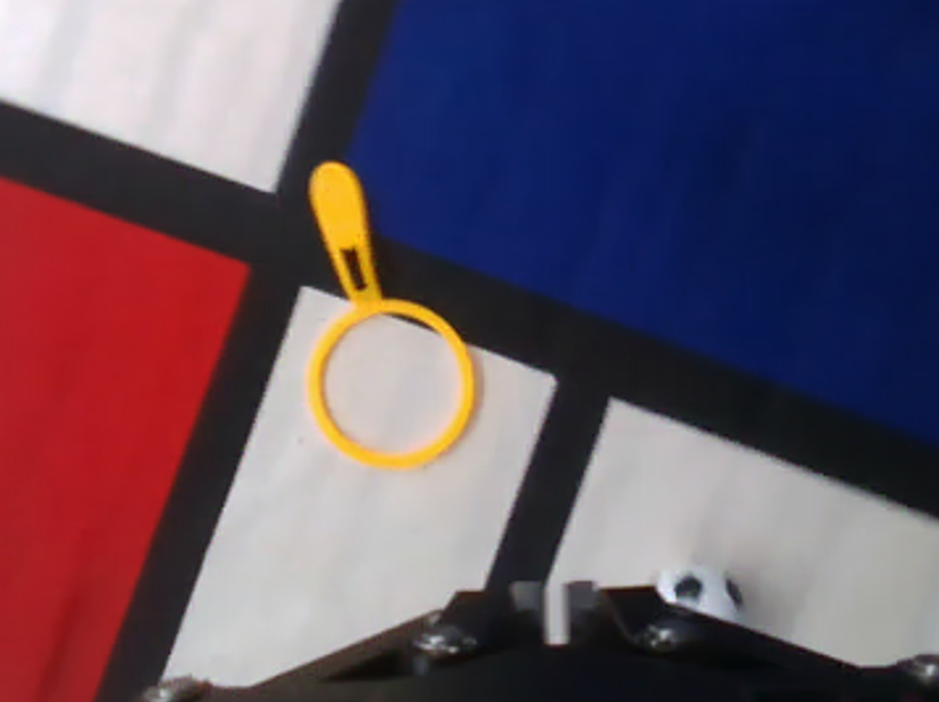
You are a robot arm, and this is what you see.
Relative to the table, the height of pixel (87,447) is 0 cm.
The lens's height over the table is 40 cm.
